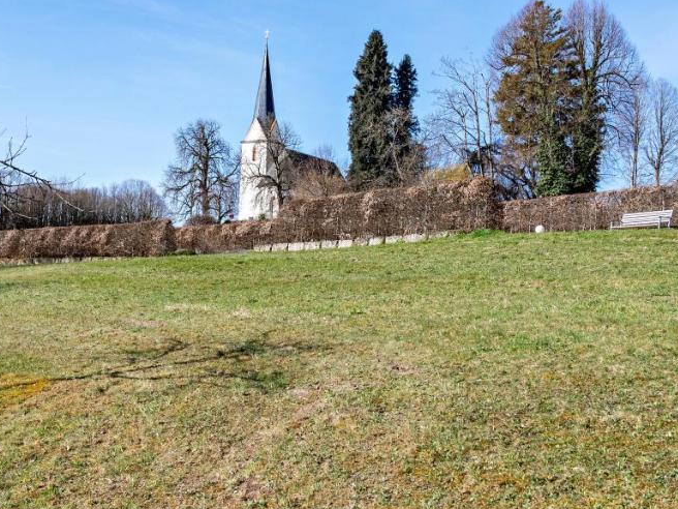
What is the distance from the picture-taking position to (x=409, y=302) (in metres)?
11.3

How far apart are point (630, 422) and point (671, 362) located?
1642 millimetres

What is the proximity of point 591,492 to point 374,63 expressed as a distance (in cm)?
4525

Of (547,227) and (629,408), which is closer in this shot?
(629,408)

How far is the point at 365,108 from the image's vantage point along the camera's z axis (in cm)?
4685

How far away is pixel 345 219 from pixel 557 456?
18.6 m

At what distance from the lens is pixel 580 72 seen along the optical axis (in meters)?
40.3

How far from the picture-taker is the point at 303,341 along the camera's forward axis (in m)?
9.41

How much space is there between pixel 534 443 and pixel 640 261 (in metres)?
8.65

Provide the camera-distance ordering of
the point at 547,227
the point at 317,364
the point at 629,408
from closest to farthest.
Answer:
1. the point at 629,408
2. the point at 317,364
3. the point at 547,227

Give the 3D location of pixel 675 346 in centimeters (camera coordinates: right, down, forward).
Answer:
(367, 100, 727)

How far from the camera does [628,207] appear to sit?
61.3 feet

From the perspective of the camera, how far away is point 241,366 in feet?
27.9

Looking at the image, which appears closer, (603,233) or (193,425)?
(193,425)

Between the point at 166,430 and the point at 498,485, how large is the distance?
134 inches

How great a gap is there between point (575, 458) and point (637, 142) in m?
51.9

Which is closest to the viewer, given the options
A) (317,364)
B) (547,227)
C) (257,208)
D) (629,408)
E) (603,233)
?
(629,408)

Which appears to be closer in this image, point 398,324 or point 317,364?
point 317,364

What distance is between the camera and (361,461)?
5420 millimetres

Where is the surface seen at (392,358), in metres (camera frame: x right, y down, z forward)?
(0.64, 1.25, 8.05)

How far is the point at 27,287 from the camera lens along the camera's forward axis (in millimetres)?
19263

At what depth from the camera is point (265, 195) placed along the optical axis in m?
57.6

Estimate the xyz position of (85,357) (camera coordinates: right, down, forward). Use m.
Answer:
(-3.66, 1.49, 9.75)
